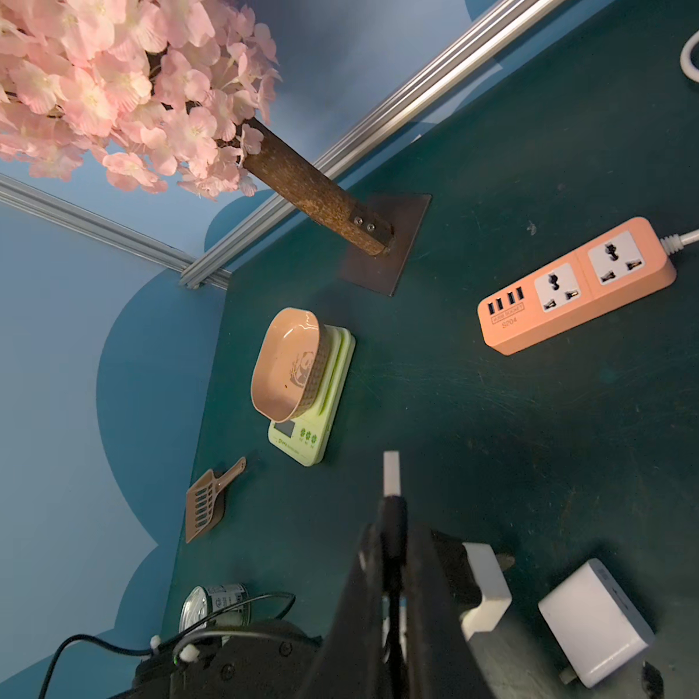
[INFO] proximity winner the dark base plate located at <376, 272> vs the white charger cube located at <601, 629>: white charger cube
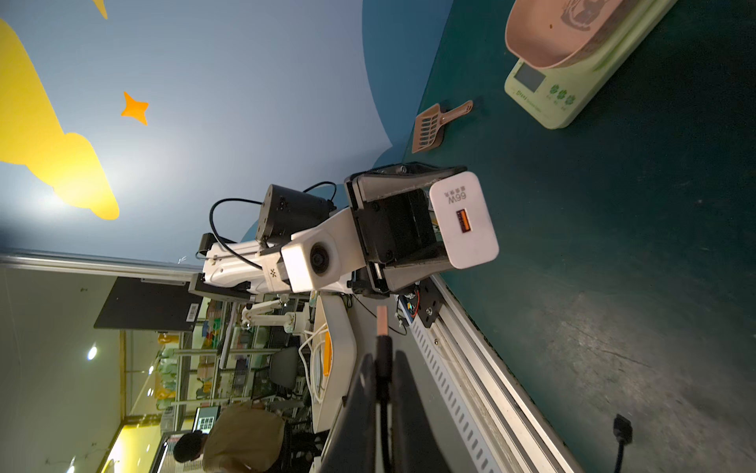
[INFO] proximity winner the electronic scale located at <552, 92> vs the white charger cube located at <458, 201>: white charger cube
